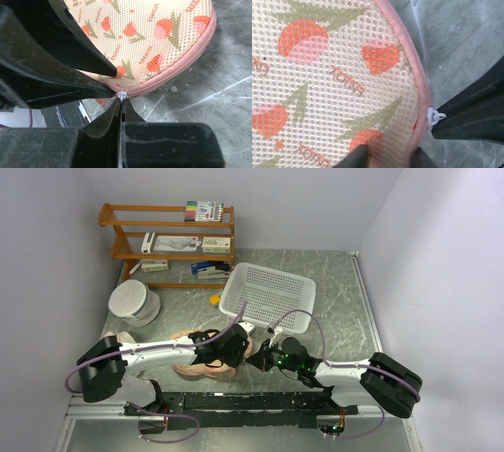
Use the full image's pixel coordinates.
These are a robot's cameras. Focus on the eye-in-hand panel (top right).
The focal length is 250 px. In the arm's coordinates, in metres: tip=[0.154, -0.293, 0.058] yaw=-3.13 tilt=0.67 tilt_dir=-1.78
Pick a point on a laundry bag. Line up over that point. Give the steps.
Laundry bag: at (271, 67)
Spot straight below the gripper: (390, 150)
Error right in the picture ~ -0.063 m
Error up in the picture ~ 0.048 m
Picture right, in the arm's axes = (cos(yaw), sin(yaw)) = (cos(-3.13), sin(-3.13)) = (-1.000, -0.012)
Picture up, in the arm's axes = (-sin(yaw), cos(yaw)) = (0.012, -1.000)
Move = error right * picture right + error up * picture up = -0.063 * (-1.000, -0.012) + 0.048 * (0.012, -1.000) = (0.064, -0.047) m
Target = tip + move = (0.154, -0.293) + (0.064, -0.047) = (0.218, -0.340) m
Distance to move = sqrt(0.064**2 + (-0.047)**2) = 0.079 m
Lined up to begin with (within 0.02 m)? 0.079 >= 0.02, so no
